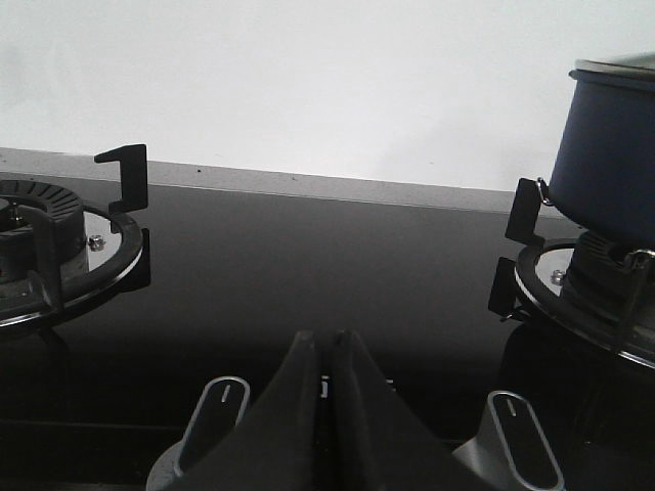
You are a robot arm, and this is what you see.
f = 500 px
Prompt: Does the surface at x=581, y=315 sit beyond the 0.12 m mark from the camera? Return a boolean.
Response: True

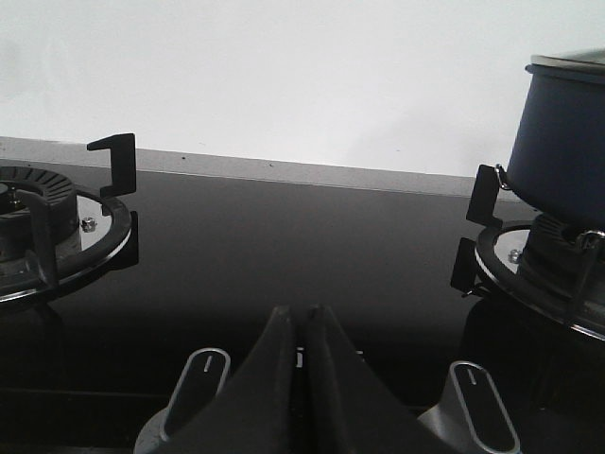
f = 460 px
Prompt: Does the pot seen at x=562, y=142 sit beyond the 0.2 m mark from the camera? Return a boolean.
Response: True

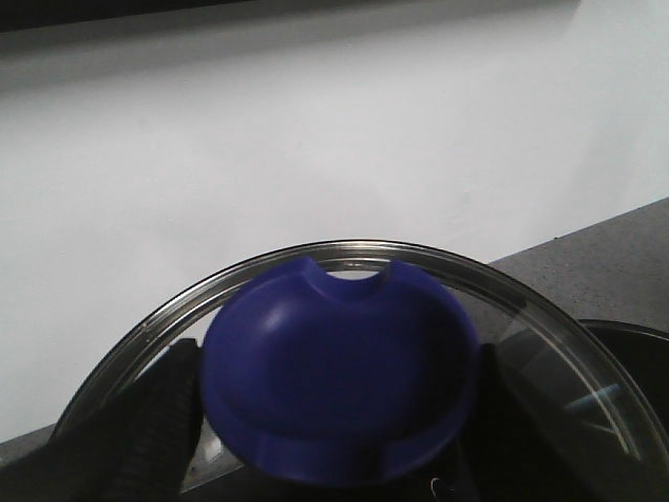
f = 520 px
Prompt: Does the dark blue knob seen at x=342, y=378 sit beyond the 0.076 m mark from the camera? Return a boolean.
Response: True

